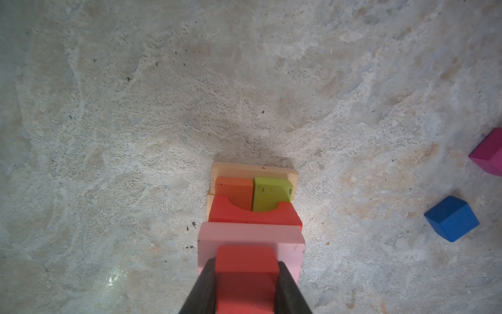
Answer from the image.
> From what you can see on screen, is the small red wooden cube near x=245, y=291 up or down from the plain tan wooden bars?
Down.
> The small red wooden cube near x=245, y=291 remains still. In the picture, must the red wooden arch travel down or up to get to it?
Down.
> Which way, closer to the camera or farther from it, must the red wooden arch be carried to arrive at the small red wooden cube near x=245, y=291?
Closer.
> Picture-wise, does getting the tower to the plain tan wooden bars require moving it down or up?
Up.
> Is the gripper positioned left of the red wooden arch? True or false?
True.
